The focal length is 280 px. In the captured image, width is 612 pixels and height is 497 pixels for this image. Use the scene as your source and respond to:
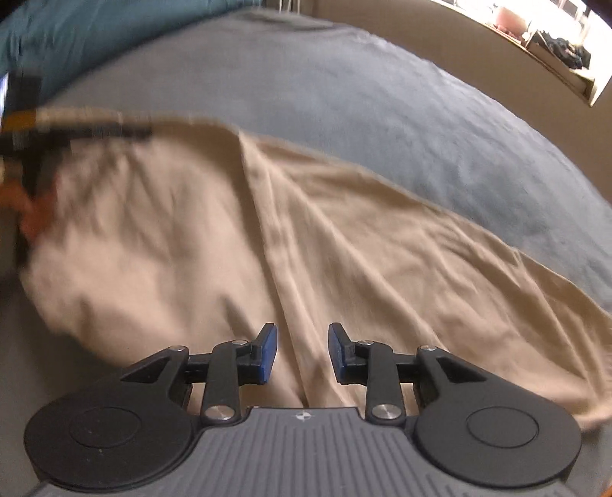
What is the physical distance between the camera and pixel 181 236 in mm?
192

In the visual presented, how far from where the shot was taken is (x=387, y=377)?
7.2cm

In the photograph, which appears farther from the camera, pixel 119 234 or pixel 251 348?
pixel 119 234

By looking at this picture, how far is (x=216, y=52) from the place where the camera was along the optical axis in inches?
15.49

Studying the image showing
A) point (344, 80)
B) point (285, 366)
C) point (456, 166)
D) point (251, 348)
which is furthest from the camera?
point (344, 80)

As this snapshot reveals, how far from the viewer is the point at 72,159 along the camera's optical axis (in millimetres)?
228

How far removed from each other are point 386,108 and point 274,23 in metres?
0.442

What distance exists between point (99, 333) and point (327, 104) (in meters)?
0.343

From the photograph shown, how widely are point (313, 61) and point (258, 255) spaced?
0.389 metres

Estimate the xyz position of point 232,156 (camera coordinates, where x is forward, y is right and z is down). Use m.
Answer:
(0.234, -0.061, -0.093)

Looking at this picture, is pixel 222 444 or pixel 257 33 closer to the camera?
pixel 222 444

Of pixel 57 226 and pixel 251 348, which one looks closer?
pixel 251 348

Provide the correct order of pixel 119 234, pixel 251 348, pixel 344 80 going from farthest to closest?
pixel 344 80, pixel 119 234, pixel 251 348

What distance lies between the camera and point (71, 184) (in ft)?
0.685

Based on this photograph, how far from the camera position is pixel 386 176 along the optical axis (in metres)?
0.267

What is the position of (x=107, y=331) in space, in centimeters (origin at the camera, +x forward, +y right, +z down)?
(14.9, -12.5, 4.5)

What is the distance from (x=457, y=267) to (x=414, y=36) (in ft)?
3.992

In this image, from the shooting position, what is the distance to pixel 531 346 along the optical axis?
190 millimetres

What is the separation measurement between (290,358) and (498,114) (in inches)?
23.20

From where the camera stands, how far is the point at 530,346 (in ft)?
0.625

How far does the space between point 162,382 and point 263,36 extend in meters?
0.624

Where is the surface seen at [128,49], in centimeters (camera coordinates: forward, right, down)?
(39.2, -36.8, -44.9)

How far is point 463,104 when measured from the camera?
40.0cm
